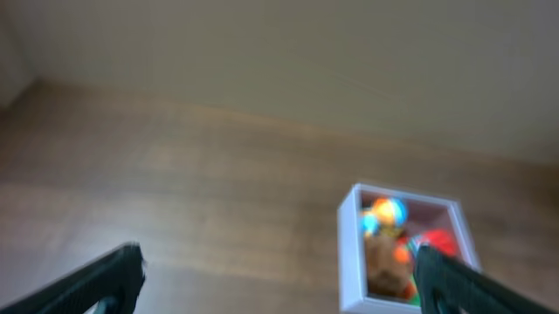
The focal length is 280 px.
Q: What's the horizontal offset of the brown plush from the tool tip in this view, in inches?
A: 6.0 right
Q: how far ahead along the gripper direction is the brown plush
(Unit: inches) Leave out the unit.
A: 8.4
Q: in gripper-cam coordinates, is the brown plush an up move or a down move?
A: down
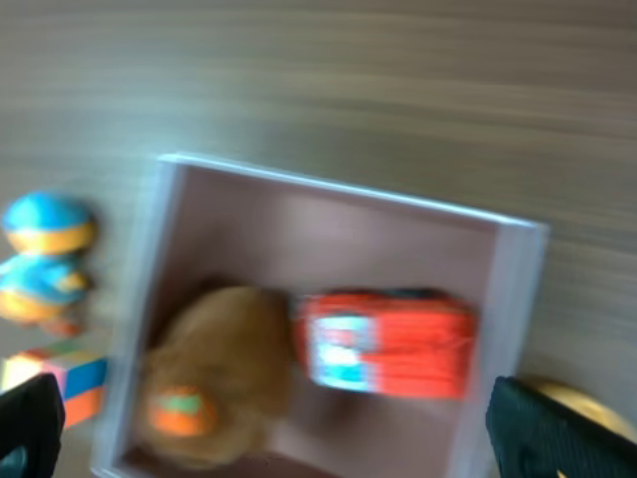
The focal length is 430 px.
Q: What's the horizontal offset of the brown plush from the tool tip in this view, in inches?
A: 1.2 left
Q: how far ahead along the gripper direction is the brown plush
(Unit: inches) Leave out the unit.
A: 4.6
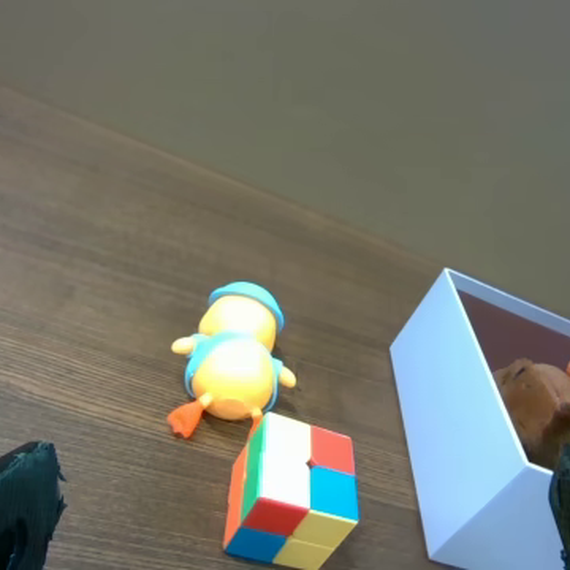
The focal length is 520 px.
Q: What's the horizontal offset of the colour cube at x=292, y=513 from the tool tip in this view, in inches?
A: 0.3 left
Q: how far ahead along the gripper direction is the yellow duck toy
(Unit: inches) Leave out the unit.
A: 6.7
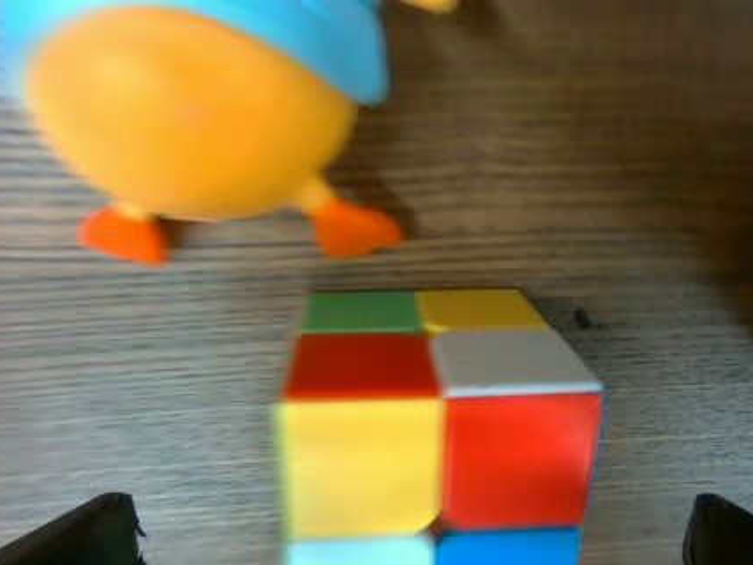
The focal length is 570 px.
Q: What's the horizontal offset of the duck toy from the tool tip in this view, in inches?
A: 1.1 left
